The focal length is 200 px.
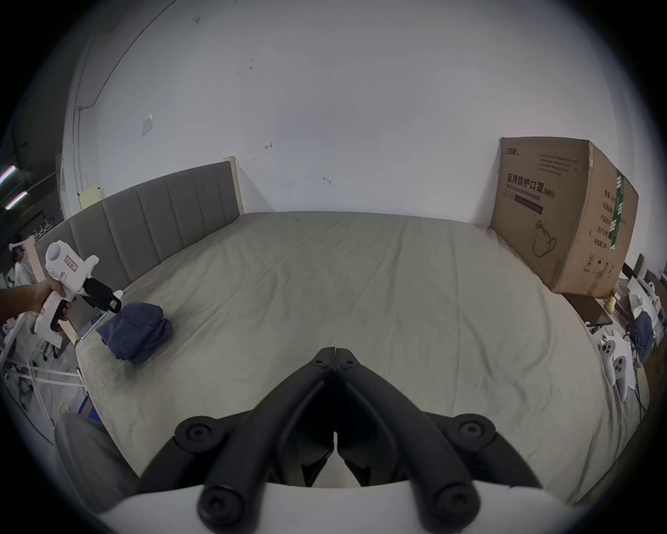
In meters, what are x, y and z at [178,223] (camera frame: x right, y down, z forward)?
(-0.717, -0.204, 0.721)

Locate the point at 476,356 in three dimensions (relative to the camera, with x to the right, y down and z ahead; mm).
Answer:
(252, 157, 264)

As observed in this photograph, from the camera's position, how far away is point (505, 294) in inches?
15.30

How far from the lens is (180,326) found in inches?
13.68

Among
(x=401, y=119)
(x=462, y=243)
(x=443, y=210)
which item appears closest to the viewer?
(x=462, y=243)

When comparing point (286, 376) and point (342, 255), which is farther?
point (342, 255)

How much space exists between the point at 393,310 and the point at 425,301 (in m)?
0.083

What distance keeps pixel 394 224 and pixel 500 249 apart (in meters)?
0.478

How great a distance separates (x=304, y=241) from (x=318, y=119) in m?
0.677

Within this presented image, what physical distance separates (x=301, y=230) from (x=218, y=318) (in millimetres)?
520

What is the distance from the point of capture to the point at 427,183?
86.8cm

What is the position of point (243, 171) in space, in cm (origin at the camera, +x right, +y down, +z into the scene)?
(-56.7, -60.5, 107.0)

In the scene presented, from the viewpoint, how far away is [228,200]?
1.035m

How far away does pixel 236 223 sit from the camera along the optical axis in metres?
1.001

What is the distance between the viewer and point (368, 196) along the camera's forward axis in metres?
0.986

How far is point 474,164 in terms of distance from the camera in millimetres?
741

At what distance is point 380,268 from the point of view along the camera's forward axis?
1.718ft

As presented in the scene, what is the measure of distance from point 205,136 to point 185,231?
0.776m

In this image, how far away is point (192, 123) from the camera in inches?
36.69

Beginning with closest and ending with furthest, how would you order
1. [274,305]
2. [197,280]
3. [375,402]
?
[375,402] < [274,305] < [197,280]

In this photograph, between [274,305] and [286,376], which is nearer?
[286,376]

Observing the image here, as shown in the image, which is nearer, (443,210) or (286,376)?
(286,376)

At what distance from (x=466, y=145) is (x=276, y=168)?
103.5 centimetres
